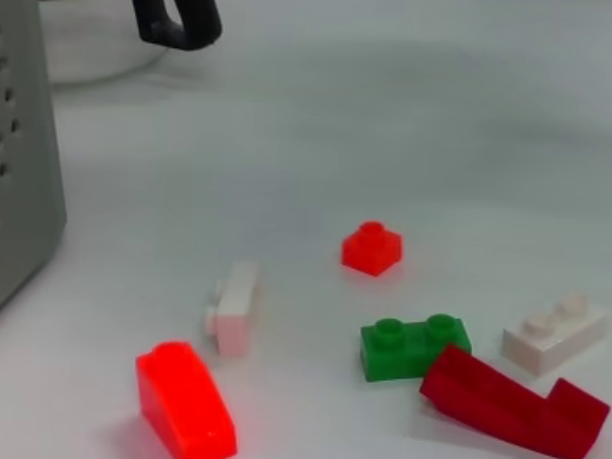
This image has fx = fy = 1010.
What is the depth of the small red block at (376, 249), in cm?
35.9
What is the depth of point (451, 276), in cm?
35.3
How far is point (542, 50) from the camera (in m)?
0.54
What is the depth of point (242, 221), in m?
0.39
